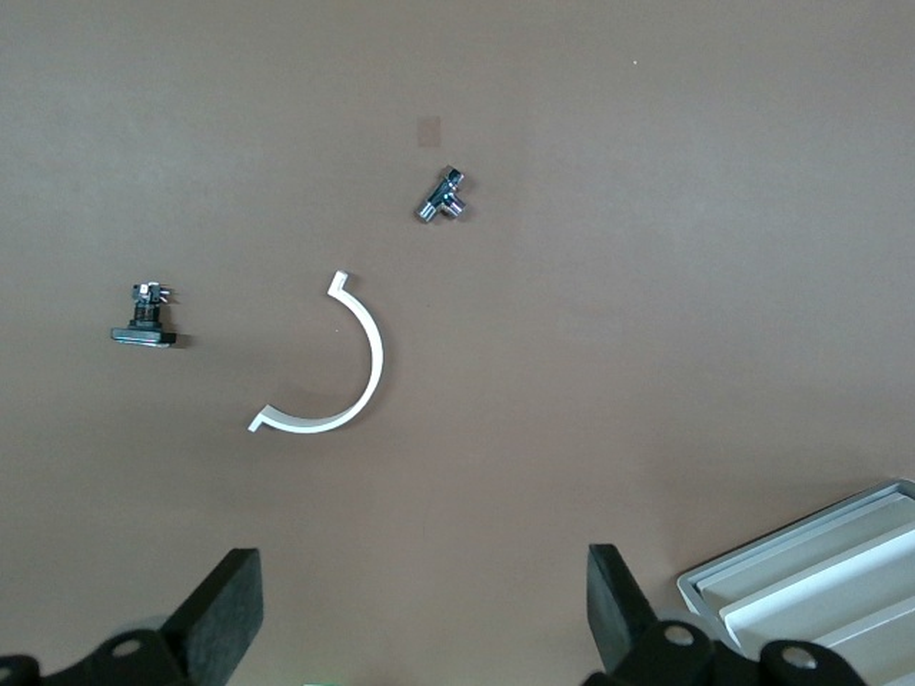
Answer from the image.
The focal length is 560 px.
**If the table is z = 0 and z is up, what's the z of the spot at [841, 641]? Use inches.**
5.8

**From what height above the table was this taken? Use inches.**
22.9

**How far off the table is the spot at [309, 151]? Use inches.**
0.0

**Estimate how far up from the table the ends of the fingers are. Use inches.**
16.9

